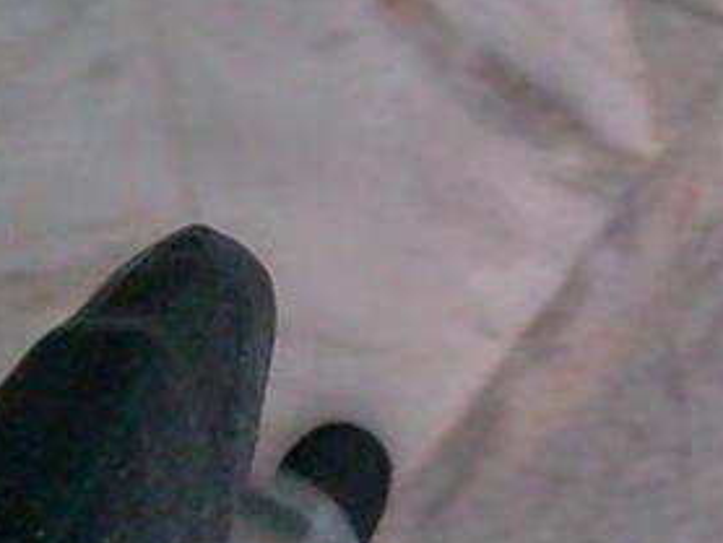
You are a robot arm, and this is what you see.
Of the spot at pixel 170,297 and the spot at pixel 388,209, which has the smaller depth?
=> The spot at pixel 170,297
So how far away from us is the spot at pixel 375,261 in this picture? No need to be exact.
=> 67 cm
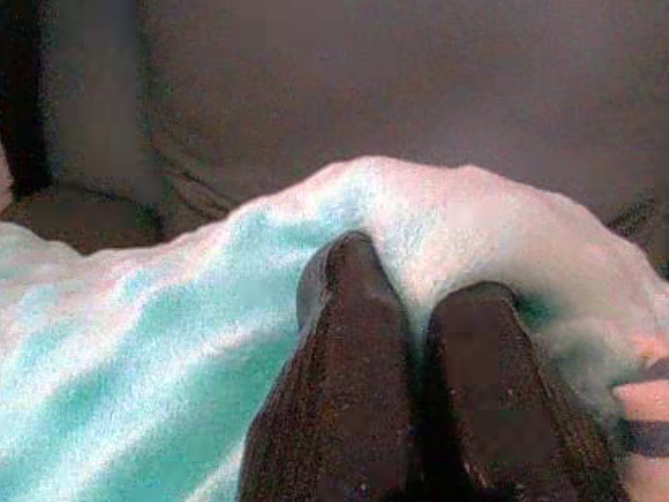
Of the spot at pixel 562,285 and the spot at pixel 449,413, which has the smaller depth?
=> The spot at pixel 449,413
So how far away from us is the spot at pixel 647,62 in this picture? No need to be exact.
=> 53 cm
